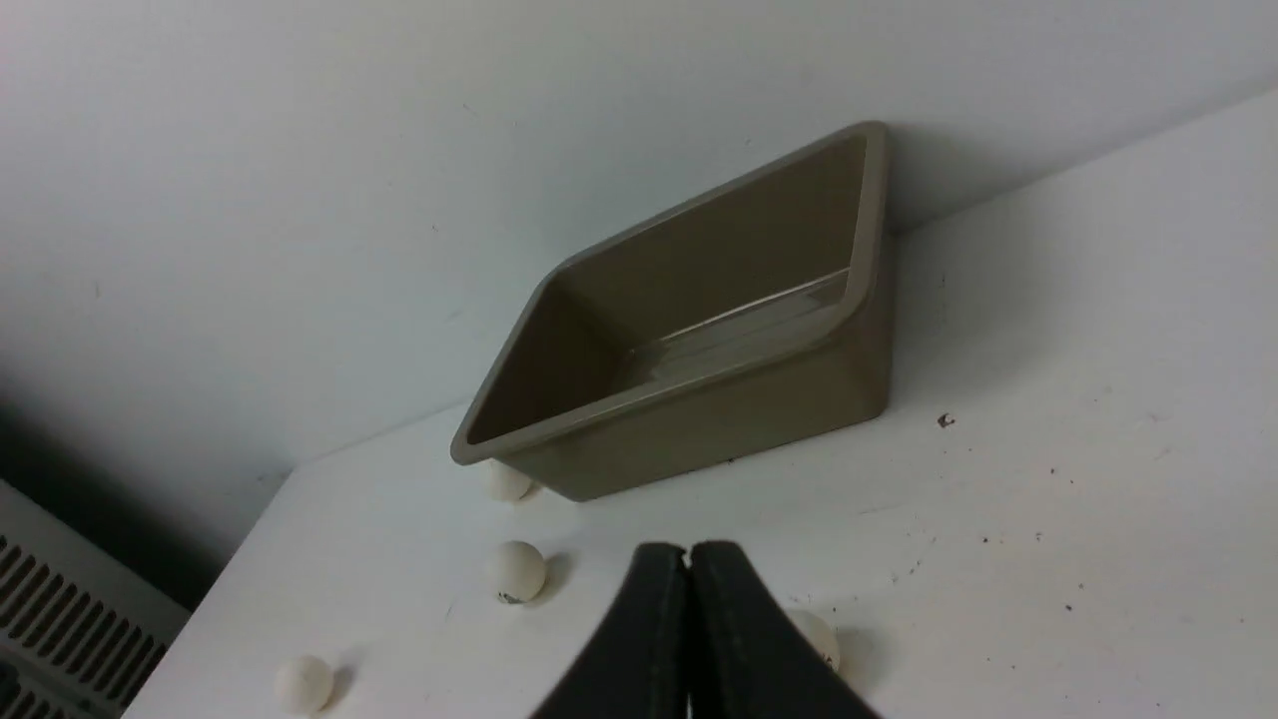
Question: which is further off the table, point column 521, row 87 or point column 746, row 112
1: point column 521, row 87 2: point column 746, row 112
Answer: 1

